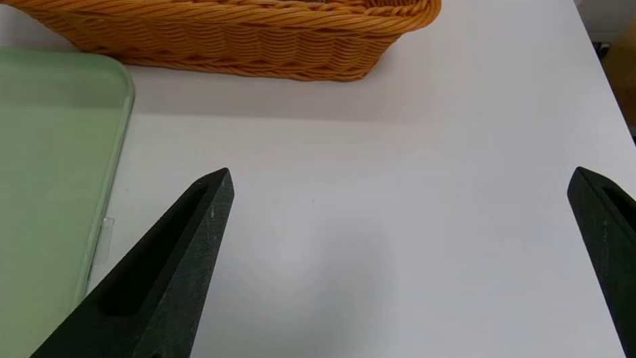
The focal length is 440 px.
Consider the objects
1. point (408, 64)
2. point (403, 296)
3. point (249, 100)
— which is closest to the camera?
point (403, 296)

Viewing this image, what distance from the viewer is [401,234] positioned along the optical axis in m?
0.300

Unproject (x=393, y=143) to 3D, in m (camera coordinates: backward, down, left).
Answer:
(-0.346, -0.027, -0.060)

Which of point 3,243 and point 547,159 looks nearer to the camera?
point 3,243

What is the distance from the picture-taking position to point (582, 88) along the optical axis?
0.402 meters

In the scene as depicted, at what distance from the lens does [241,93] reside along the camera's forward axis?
0.363 m

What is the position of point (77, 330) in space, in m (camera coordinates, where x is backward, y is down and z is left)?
(-0.078, 0.026, 0.041)

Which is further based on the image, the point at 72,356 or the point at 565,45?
the point at 565,45

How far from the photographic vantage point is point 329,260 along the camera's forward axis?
28.5cm

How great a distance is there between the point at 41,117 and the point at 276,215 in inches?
7.13

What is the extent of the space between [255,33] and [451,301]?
0.222 meters

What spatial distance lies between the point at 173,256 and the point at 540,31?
468mm

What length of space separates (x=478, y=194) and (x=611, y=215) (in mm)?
231

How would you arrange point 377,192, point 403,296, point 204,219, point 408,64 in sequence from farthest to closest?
point 408,64 → point 377,192 → point 403,296 → point 204,219

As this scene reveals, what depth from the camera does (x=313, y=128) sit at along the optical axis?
1.143 ft

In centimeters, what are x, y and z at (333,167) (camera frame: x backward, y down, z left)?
(-32.8, -0.8, -1.2)

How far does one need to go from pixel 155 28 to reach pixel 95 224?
13.4 centimetres

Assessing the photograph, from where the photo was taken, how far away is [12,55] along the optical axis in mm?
355

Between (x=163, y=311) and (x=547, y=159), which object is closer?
(x=163, y=311)

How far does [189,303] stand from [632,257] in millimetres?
99

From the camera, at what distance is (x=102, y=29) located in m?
0.317

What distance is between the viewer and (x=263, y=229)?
0.296 meters

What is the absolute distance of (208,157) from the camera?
1.068 feet
